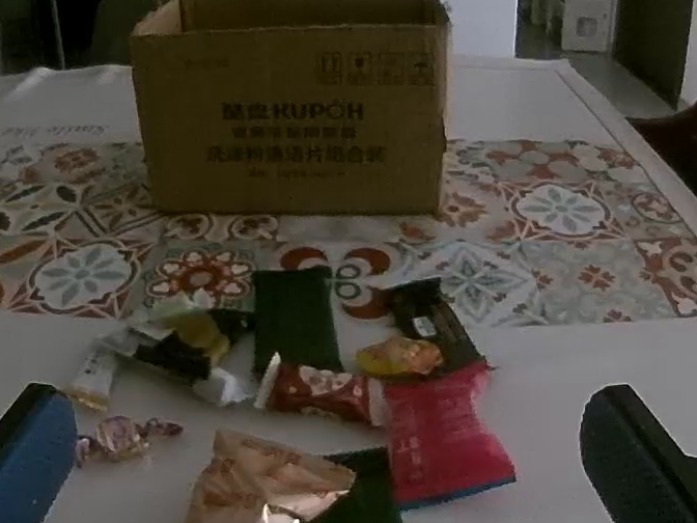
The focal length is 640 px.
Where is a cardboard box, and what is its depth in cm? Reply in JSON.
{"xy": [294, 98], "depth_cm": 44.5}
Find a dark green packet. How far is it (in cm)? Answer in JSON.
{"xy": [294, 299], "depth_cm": 38.6}
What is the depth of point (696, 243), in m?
0.441
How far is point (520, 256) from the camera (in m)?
0.438
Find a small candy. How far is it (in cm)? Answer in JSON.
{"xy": [397, 355], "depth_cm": 33.0}
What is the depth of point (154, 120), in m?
0.460
